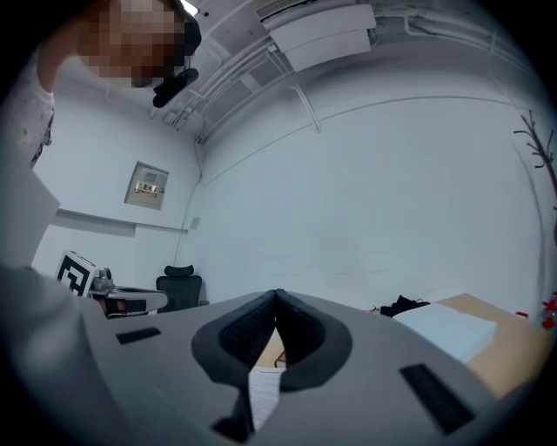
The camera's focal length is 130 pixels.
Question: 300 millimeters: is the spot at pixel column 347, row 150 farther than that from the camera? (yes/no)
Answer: Yes.

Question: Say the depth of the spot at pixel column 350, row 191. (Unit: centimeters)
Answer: 71.8 centimeters.

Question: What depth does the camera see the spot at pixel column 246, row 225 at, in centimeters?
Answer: 111.4 centimeters.

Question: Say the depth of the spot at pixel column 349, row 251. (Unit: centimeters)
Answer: 67.7 centimeters.

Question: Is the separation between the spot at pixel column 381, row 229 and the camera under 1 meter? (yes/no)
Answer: Yes.

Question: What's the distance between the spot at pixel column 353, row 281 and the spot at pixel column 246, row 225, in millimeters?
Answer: 894 millimeters.

